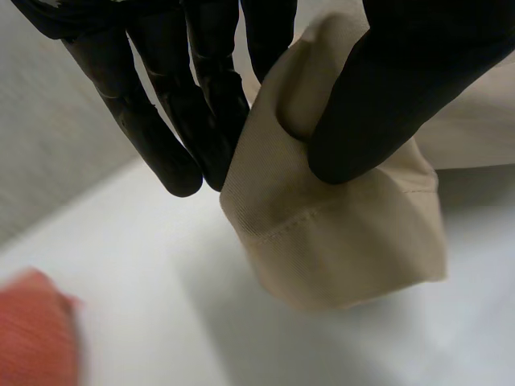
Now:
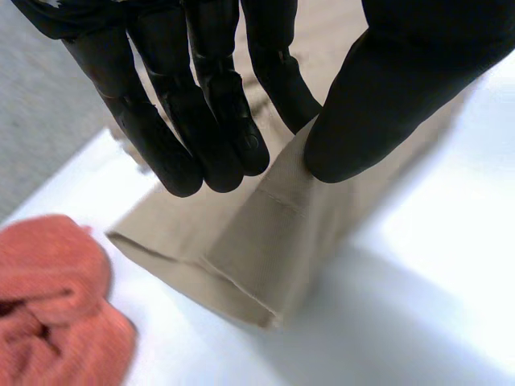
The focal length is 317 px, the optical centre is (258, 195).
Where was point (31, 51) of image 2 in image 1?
[78, 76]
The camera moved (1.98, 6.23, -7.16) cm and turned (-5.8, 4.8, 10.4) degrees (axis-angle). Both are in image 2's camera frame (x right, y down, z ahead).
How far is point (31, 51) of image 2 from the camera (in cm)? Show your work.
Same point in image 1: (78, 76)
Lens distortion: small
With the camera's turn undone = (78, 76) rotated by (5.8, -4.8, -10.4) degrees = (9, 71)
Disparity in x = 9 - 31 = -22 px
Pixels from centre = 9 - 258 = -249 px
Depth = (focal length * move right - pixels from centre * move ahead) / disparity = (317 * 1.98 - (-249) * (-7.16)) / (-22) = (627.66 - 1782.84) / (-22) = -1155.18 / (-22) = 52.5 cm
